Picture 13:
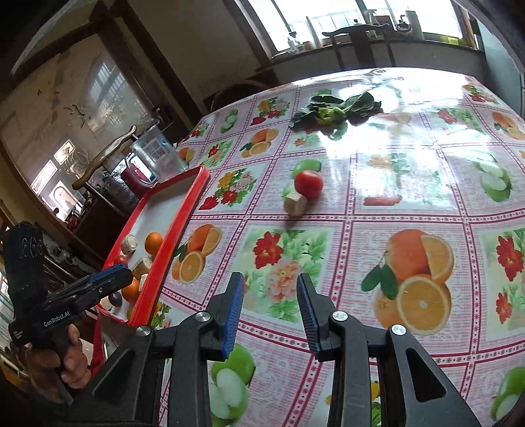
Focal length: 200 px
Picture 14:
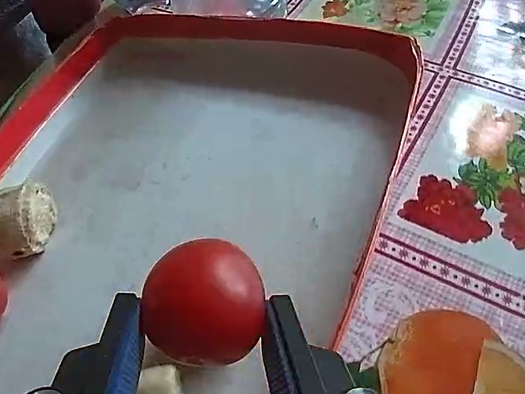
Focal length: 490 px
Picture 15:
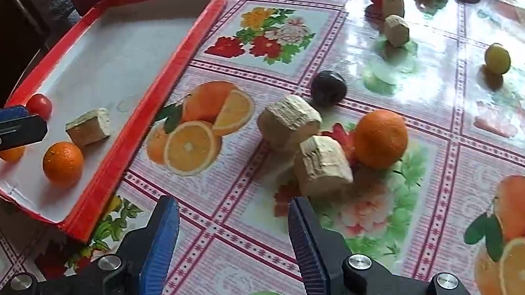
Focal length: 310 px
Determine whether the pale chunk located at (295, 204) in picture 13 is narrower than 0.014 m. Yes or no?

No

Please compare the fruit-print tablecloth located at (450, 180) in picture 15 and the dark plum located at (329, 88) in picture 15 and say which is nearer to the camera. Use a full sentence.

Depth-wise, of the fruit-print tablecloth located at (450, 180) in picture 15 and the dark plum located at (329, 88) in picture 15, the nearer is the fruit-print tablecloth.

